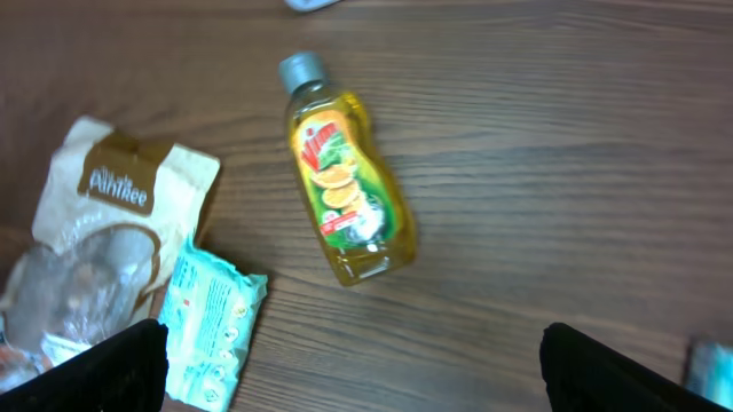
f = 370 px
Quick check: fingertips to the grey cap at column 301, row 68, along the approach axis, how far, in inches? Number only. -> 8.0
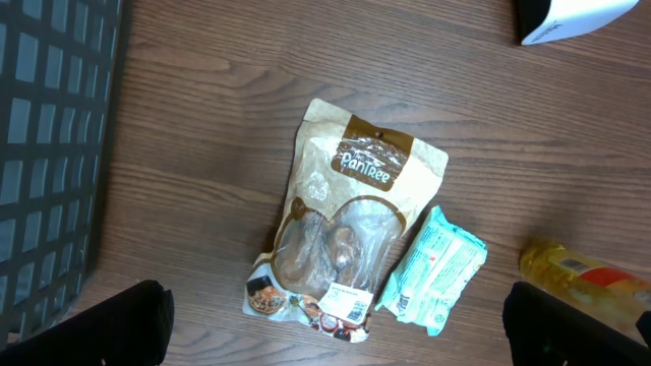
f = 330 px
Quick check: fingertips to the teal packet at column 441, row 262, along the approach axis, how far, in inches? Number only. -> 7.8
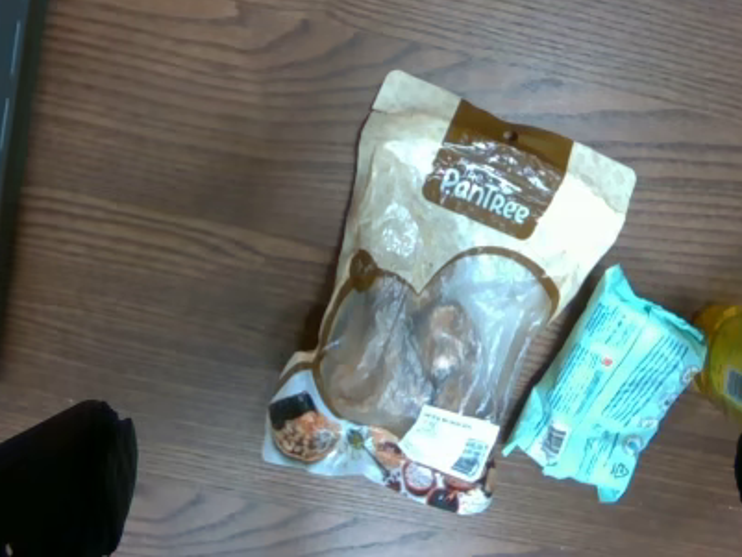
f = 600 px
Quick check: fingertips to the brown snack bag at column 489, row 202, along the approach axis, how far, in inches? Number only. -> 9.4
